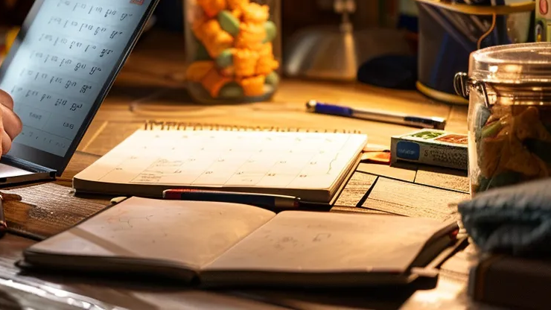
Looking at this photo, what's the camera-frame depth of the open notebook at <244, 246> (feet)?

3.6 feet

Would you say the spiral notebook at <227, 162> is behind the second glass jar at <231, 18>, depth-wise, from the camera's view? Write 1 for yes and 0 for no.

0

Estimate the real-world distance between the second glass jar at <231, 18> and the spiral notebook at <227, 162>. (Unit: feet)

0.9 feet

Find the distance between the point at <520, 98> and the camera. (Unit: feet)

3.7 feet

